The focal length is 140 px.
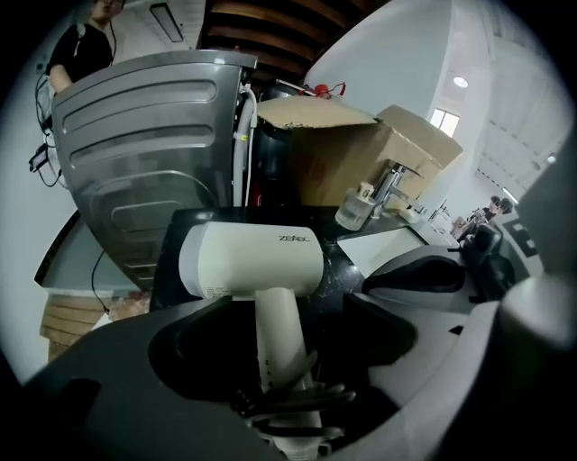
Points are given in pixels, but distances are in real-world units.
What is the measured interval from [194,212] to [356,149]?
1.360 feet

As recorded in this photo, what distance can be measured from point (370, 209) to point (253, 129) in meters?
0.347

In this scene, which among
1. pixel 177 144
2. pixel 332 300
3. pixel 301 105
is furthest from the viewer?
pixel 301 105

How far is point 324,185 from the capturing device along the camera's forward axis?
458mm

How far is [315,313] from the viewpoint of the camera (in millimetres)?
139

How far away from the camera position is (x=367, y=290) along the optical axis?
10.2 cm

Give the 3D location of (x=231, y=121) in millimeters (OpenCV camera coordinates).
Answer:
(-126, -236, 236)

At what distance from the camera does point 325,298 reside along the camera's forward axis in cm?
15.6

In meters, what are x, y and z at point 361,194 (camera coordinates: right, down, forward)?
(0.149, -0.074, 0.259)

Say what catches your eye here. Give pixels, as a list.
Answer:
- hair dryer (253, 259)

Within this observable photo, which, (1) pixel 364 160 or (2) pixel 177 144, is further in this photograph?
(1) pixel 364 160

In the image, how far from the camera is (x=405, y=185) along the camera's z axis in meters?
0.382

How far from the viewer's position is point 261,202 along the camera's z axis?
0.847 meters

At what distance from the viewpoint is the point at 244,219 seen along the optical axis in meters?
0.235

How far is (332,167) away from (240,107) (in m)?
0.312

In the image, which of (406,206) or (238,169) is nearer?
(238,169)

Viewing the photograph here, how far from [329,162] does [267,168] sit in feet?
3.072

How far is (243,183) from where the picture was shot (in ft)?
1.239
